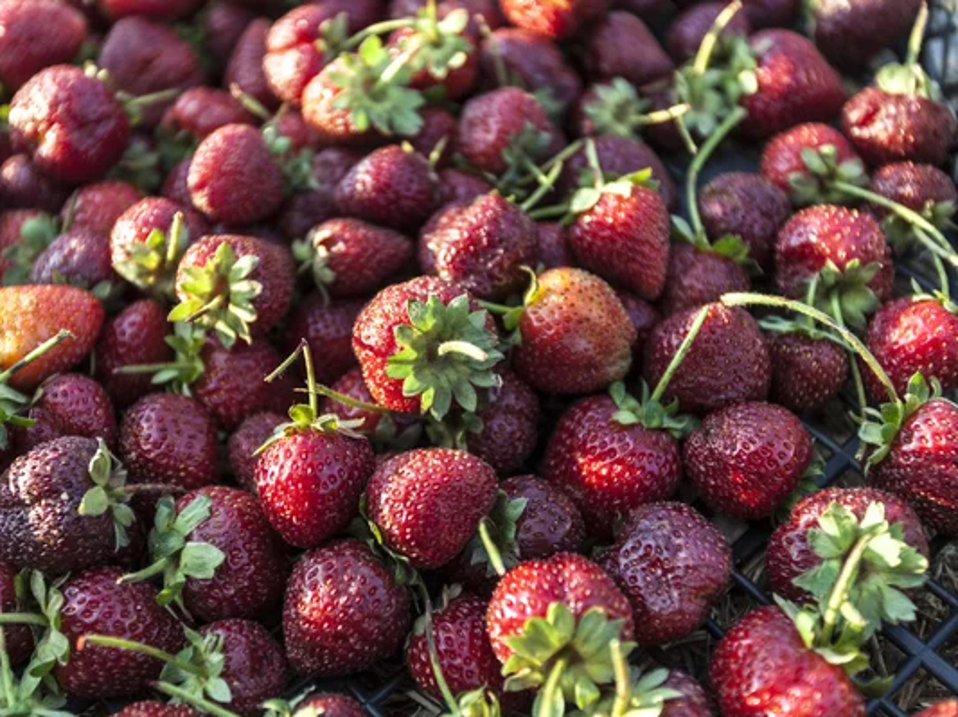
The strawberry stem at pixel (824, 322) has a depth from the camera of 38.3 cm.
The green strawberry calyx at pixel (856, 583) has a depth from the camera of 34.2 cm.
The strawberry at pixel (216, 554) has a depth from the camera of 35.6 cm.
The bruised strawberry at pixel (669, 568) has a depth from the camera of 35.1 cm.
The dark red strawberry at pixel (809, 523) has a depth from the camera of 35.7 cm.
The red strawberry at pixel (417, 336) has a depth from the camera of 36.0 cm.
